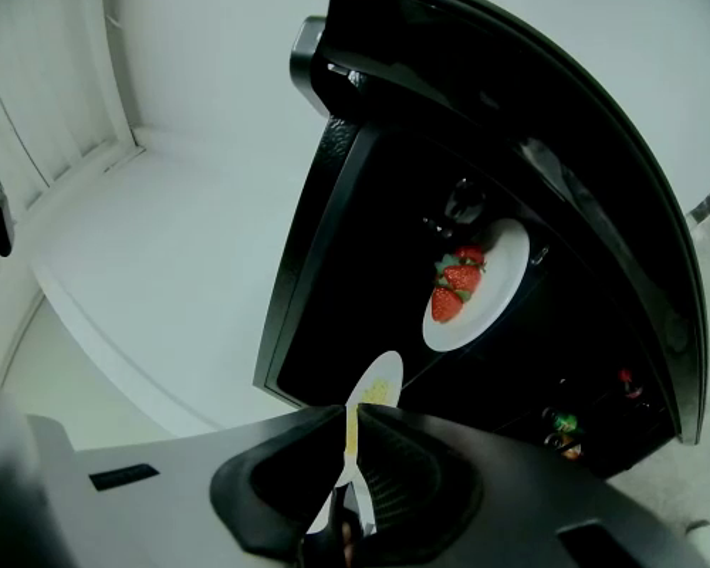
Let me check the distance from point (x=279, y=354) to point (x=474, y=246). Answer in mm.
242 millimetres
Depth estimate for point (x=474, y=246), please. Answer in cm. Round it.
20 centimetres
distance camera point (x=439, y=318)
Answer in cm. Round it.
21 centimetres
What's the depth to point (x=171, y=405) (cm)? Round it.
50 centimetres
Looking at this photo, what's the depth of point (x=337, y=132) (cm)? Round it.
12 centimetres
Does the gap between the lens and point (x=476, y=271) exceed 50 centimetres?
no
